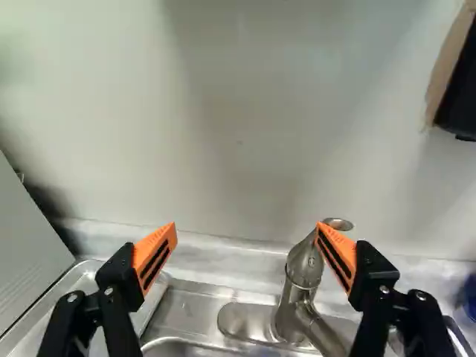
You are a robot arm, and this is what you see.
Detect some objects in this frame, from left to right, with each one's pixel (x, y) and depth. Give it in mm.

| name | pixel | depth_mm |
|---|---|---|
| stainless steel sink | [184, 322] | 330 |
| metal faucet | [296, 317] | 238 |

